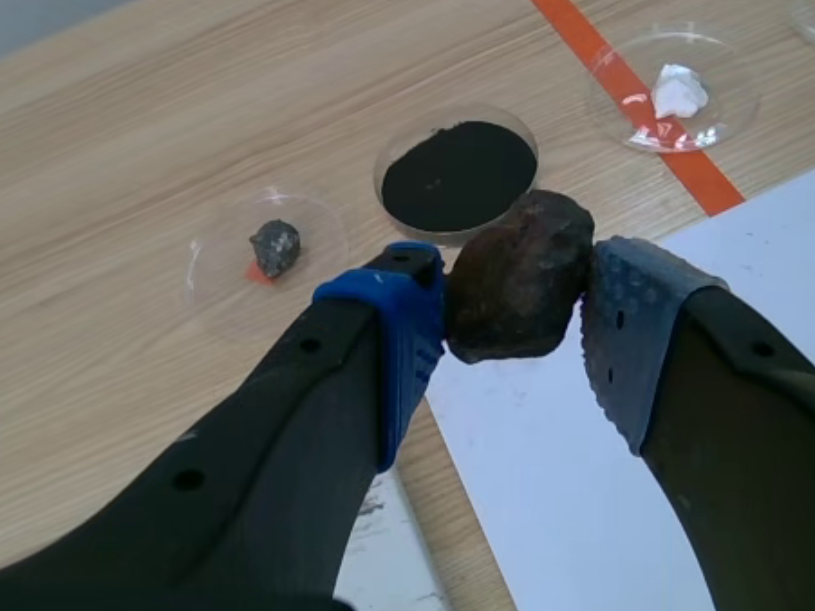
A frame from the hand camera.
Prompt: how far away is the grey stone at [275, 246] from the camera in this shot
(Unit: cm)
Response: About 36 centimetres.

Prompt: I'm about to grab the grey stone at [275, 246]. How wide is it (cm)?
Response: Around 3 centimetres, I'd say.

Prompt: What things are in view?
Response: gripper, rocks, clear dishes, black powder, white lump, orange tape, white paper, wooden table

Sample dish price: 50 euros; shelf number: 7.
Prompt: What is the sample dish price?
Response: The sample dish price is 50 euros.

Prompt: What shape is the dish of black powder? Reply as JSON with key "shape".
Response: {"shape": "round"}

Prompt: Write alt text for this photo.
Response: A gripper holds a dark brown rock above a wooden table with clear dishes of samples and white paper.

